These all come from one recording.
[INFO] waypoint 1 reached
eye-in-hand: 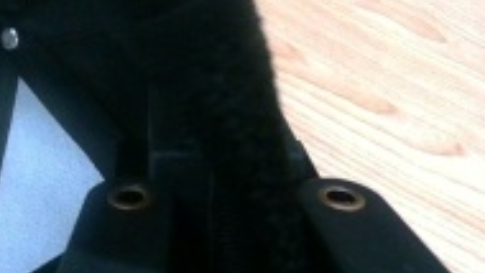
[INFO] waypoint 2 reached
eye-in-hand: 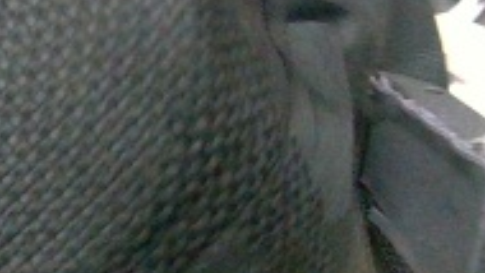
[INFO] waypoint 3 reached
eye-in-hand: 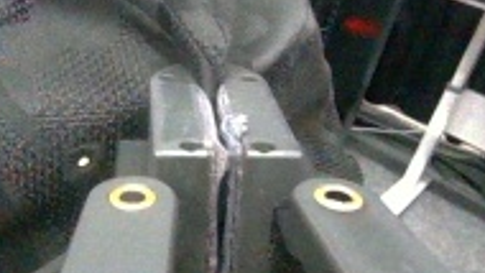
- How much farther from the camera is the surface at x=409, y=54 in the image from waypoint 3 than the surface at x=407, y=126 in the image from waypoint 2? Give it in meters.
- 2.042 m
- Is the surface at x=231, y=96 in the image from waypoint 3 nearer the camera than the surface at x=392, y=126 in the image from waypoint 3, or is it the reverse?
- The surface at x=231, y=96 in the image from waypoint 3
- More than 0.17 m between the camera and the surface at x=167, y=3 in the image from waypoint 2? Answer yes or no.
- No
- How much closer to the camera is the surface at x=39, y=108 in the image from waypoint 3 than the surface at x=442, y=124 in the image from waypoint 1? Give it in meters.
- 0.173 m
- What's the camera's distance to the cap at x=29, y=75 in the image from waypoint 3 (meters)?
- Approx. 0.100 m
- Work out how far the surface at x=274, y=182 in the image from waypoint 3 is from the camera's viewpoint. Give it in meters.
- Approx. 0.084 m
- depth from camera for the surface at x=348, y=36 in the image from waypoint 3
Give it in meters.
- Approx. 1.992 m
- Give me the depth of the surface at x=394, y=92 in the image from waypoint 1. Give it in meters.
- Approx. 0.267 m
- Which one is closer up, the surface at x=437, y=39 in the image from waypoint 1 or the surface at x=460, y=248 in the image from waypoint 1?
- The surface at x=460, y=248 in the image from waypoint 1
